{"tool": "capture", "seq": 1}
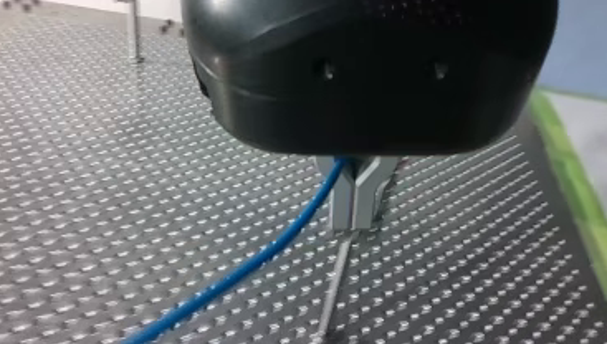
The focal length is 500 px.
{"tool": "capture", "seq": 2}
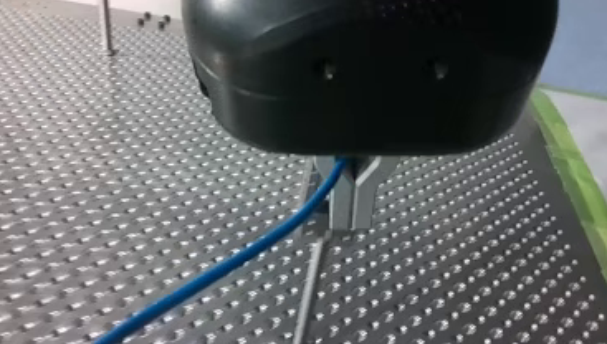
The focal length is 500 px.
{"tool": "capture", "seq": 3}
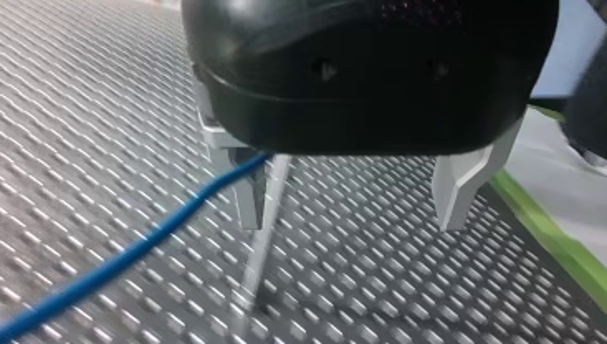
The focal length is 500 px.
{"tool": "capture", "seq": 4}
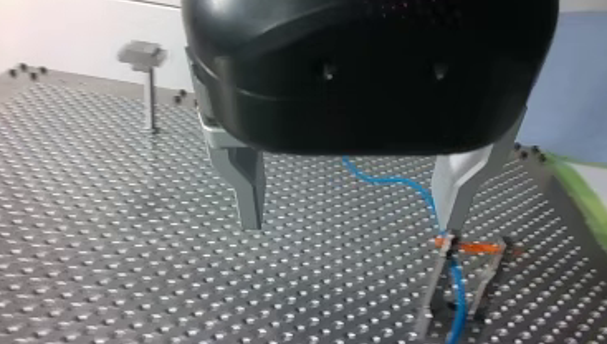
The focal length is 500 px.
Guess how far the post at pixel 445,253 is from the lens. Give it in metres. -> Approx. 0.231 m
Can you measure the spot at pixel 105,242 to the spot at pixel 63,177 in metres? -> Approx. 0.125 m
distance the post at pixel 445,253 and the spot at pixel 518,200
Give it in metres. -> Approx. 0.454 m
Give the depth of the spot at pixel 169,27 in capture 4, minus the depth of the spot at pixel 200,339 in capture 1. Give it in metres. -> 0.852 m
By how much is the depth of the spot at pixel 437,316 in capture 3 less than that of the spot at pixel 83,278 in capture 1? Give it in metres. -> 0.093 m
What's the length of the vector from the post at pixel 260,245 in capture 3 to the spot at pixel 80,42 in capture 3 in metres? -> Approx. 0.374 m
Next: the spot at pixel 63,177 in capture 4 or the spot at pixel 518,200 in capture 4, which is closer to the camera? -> The spot at pixel 63,177 in capture 4
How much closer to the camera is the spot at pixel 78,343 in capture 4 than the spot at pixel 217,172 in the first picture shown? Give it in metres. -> 0.167 m
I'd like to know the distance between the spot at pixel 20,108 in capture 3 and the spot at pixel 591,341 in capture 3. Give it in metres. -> Approx. 0.418 m
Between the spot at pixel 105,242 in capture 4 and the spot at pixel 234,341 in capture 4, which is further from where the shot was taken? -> The spot at pixel 105,242 in capture 4
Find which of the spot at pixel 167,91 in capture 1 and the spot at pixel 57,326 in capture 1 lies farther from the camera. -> The spot at pixel 167,91 in capture 1
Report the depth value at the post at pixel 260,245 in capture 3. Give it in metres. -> Approx. 0.245 m
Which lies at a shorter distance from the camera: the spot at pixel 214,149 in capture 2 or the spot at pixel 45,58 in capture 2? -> The spot at pixel 214,149 in capture 2
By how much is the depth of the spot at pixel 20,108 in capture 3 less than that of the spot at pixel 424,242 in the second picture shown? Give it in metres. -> 0.060 m
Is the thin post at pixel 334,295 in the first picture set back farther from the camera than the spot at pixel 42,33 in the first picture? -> No
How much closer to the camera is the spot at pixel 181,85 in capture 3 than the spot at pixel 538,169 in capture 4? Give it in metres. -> 0.238 m
